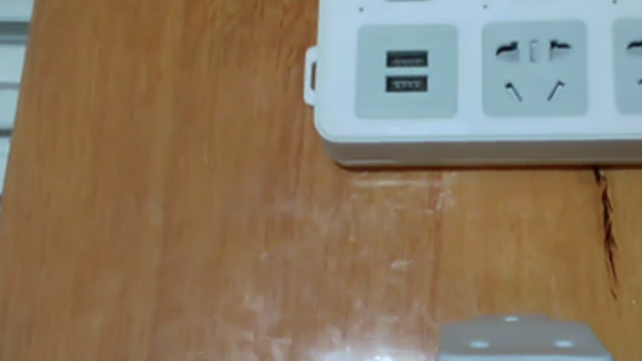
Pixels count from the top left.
Query: I'd like the distance from the camera to the spot at pixel 156,329. (Unit: centimeters)
Result: 29.1 cm.
Query: which of the socket at pixel 633,47 and the spot at pixel 152,165 does the camera see from farther away
Result: The spot at pixel 152,165.
Query: From where this photo was taken, how far away is the spot at pixel 552,150? (Unit: centimeters)
Result: 26.4 cm.
Query: Which is the more distant of the spot at pixel 396,271 and the spot at pixel 145,47?
Result: The spot at pixel 145,47.
Query: How long would a straight line from the spot at pixel 485,101 to the spot at pixel 152,165 be? (Unit: centimeters)
Result: 12.6 cm.
Query: how far is it the spot at pixel 387,185 to the socket at pixel 633,47
(Unit: centimeters)
Result: 9.5 cm.
Query: How far back from the lens is the spot at pixel 485,101? (Unit: centimeters)
Result: 26.2 cm.
Query: What depth would a depth sensor at the camera report for the spot at pixel 387,185? (Unit: centimeters)
Result: 29.2 cm.
